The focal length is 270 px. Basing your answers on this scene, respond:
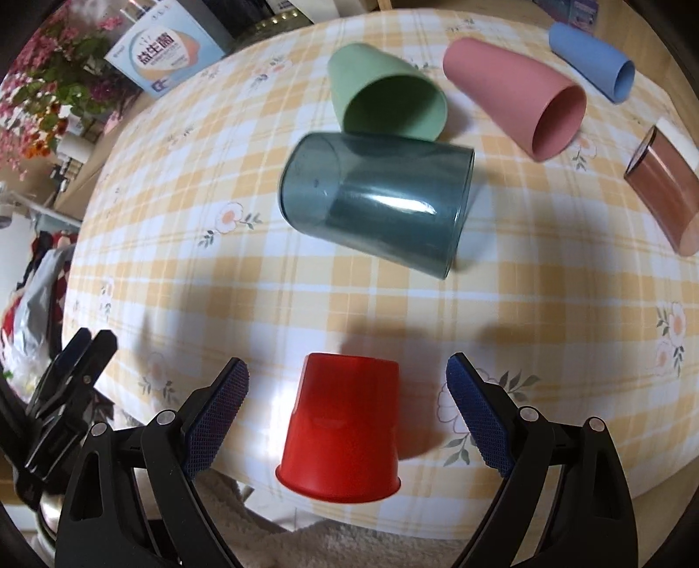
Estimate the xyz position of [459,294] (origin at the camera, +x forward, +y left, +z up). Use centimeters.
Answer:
(15.0, -6.8, -0.2)

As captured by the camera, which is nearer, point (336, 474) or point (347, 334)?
point (336, 474)

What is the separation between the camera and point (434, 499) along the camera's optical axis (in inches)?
5.01

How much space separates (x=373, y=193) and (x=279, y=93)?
0.23 metres

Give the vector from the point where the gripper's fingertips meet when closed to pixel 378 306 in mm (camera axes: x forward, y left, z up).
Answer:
(33, -19, 27)

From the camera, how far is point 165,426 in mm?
62

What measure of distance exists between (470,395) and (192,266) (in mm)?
232

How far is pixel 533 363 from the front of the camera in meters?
0.13

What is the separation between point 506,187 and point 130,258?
0.40 meters

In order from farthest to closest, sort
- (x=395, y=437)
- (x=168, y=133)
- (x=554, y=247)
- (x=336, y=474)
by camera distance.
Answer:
(x=168, y=133)
(x=554, y=247)
(x=395, y=437)
(x=336, y=474)

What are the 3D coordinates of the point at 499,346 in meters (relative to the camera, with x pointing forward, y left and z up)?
(0.137, -0.090, -0.032)

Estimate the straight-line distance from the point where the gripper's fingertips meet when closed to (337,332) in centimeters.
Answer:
3.9

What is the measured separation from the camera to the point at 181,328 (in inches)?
8.18

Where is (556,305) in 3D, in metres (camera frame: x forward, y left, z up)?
(0.130, -0.131, -0.009)

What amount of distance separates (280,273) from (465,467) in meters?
0.18

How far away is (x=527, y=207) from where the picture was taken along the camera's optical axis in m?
0.14

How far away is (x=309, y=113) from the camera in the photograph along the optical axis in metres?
0.21

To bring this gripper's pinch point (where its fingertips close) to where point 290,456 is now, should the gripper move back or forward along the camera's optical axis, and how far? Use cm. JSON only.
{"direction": "back", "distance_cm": 2.6}

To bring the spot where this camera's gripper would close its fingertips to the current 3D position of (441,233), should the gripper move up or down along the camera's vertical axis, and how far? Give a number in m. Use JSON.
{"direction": "up", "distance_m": 0.060}

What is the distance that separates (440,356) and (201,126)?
1.221 ft

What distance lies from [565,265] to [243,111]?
34.4 centimetres

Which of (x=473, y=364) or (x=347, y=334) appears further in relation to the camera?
(x=347, y=334)

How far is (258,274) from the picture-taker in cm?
19.2

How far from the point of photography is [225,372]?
0.09 meters

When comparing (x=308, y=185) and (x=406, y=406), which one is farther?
(x=406, y=406)

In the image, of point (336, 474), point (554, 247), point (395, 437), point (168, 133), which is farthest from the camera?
point (168, 133)

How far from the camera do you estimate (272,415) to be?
16.9 cm
